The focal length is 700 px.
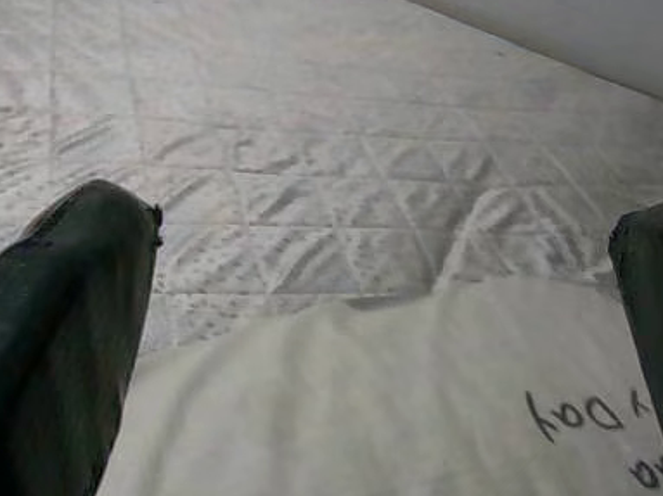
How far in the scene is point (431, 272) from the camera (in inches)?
28.79

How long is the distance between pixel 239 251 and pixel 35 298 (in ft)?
2.05

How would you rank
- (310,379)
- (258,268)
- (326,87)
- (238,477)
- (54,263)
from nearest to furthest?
(54,263)
(238,477)
(310,379)
(258,268)
(326,87)

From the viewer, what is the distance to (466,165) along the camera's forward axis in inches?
35.58

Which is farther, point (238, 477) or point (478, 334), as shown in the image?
point (478, 334)

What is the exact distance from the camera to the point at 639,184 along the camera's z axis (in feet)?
3.13

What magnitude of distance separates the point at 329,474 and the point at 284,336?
0.361 feet

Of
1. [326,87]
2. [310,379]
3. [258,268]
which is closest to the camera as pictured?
[310,379]

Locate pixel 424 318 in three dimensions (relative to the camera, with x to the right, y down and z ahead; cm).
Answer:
(6.1, 4.5, 46.2)

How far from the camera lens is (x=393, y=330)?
0.45 meters

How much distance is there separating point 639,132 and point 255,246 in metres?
0.69

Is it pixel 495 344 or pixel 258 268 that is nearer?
pixel 495 344

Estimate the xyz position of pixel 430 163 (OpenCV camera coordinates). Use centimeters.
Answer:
(12.5, -10.9, 88.8)

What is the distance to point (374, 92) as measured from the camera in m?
1.00

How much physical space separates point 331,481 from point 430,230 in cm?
47.6

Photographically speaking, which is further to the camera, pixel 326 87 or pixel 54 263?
pixel 326 87

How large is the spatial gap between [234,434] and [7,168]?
48.0 centimetres

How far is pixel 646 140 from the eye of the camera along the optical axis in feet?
3.47

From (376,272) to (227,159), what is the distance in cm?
22.2

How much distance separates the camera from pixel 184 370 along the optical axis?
1.302 feet

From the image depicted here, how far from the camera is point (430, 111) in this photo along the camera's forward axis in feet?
3.25

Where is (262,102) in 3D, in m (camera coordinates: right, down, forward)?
(-0.091, -0.191, 0.908)

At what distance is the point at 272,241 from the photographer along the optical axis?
0.71 m
